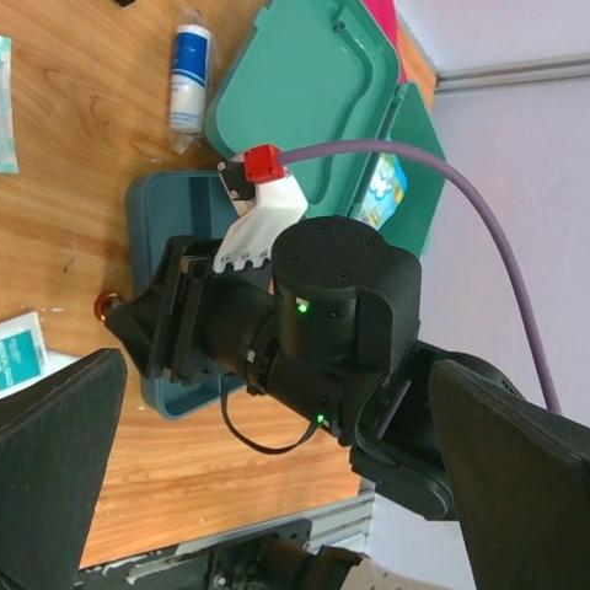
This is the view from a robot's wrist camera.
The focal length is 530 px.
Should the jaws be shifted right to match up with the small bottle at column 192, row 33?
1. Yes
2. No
2
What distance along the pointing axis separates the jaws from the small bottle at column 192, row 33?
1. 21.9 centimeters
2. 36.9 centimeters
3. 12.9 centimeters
2
